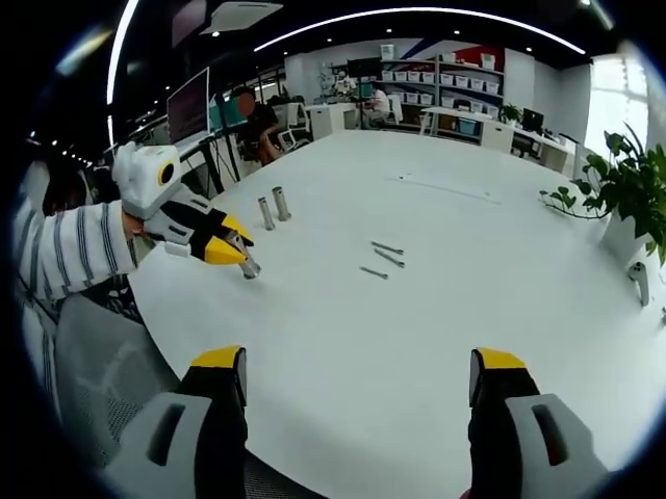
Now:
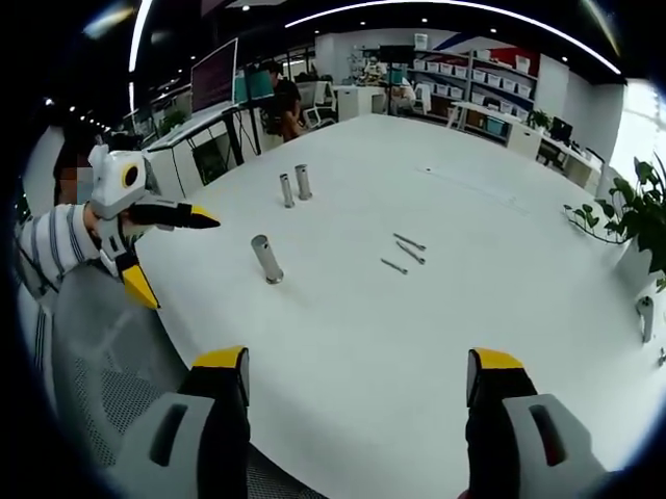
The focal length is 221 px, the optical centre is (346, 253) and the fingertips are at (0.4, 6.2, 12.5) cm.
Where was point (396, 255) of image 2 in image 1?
[375, 262]
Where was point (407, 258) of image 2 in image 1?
[386, 263]
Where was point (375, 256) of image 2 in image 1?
[355, 265]
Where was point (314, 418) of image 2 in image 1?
[311, 421]
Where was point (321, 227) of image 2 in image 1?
[302, 244]
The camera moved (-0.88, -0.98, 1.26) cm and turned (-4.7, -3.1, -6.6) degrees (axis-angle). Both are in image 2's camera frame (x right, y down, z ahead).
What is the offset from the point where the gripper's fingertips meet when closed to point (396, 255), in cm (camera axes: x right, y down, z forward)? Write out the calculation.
Same point in image 1: (375, 262)
Lens distortion: small
Without the rotation = (375, 262) rotated by (4.7, 3.1, 6.6) degrees = (387, 248)
Shift in x = 387 − 396 = -9 px, too small to triangulate
Estimated depth ≈ 29.6 cm
Right of the camera = (x − centre x) × depth / focal length = (396 − 346) × 29.6 / 221 = 6.7 cm
Down from the camera = (y − centre y) × depth / focal length = (255 − 253) × 29.6 / 221 = 0.3 cm
Offset = (right, down, depth) − fingertips = (6.7, 0.3, 29.6) − (0.4, 6.2, 12.5) = (6.3, -5.9, 17.1) cm
Is that point where the fingertips would close? no
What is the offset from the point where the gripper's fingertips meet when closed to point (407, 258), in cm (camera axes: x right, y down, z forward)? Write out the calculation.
Same point in image 1: (386, 263)
Lens distortion: small
Without the rotation = (386, 263) rotated by (4.7, 3.1, 6.6) degrees = (398, 250)
Shift in x = 398 − 407 = -9 px, too small to triangulate
Estimated depth ≈ 29.0 cm
Right of the camera ≈ 8.2 cm
Down from the camera ≈ 0.6 cm
Offset = (right, down, depth) − fingertips = (8.2, 0.6, 29.0) − (0.4, 6.2, 12.5) = (7.8, -5.6, 16.5) cm
Is that point where the fingertips would close? no
